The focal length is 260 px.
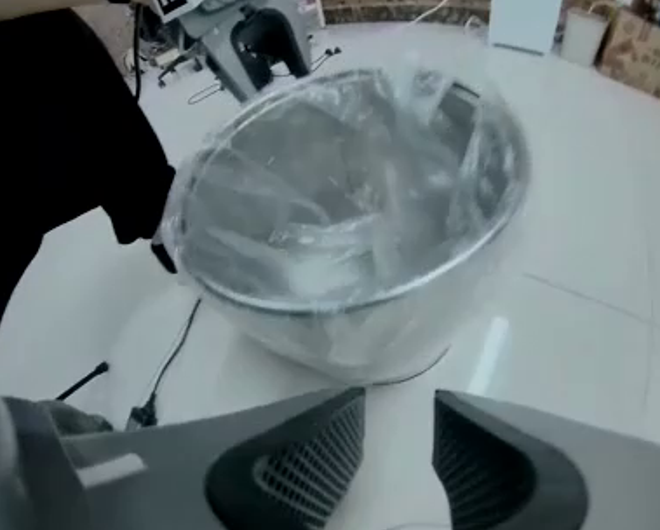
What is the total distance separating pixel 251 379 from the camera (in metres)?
0.420

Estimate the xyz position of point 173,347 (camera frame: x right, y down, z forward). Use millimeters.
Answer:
(-311, 157, 493)

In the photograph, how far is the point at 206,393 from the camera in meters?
0.430

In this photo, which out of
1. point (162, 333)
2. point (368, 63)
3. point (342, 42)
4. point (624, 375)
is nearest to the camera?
point (624, 375)

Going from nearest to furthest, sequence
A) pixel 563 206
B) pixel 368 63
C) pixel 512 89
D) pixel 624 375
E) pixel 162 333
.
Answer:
pixel 624 375 → pixel 563 206 → pixel 162 333 → pixel 512 89 → pixel 368 63

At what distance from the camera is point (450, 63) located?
0.806 metres

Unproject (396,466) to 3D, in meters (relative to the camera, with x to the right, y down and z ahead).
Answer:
(0.075, 0.276, 0.300)

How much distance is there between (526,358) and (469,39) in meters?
1.481

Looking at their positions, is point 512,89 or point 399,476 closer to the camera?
point 399,476

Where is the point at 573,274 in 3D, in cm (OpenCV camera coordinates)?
(42.1, 1.8, 33.2)

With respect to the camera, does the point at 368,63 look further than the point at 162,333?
Yes

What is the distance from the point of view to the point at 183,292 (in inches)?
21.81

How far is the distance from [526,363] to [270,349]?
1.320 feet

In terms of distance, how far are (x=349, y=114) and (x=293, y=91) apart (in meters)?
0.060

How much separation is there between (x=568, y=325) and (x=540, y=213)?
237 mm

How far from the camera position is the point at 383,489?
0.950ft

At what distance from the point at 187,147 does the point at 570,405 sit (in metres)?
1.293

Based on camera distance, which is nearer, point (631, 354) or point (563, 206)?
point (631, 354)

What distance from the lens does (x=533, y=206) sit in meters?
0.419

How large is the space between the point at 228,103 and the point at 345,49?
628mm

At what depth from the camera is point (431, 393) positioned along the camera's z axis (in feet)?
1.090

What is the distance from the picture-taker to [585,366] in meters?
0.262

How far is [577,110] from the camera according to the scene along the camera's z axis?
1.700 ft
